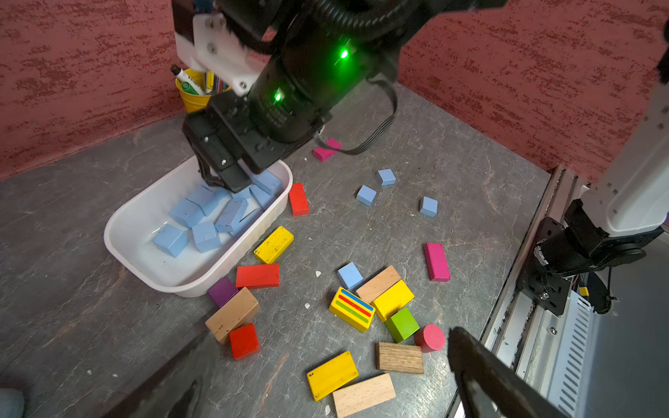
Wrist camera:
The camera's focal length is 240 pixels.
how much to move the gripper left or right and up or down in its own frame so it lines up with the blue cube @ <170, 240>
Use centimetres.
Move 23.2 centimetres left and 10.5 centimetres down.

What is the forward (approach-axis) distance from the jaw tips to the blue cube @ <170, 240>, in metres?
That'd be 0.219 metres.

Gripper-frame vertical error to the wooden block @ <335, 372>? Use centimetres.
Go 21.4 centimetres down.

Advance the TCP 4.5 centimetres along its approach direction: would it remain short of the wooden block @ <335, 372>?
yep

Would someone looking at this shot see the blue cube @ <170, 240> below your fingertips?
Nope.

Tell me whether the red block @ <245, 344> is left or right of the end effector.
Looks like left.

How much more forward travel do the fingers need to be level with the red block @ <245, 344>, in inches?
About 4.7 inches along the axis.

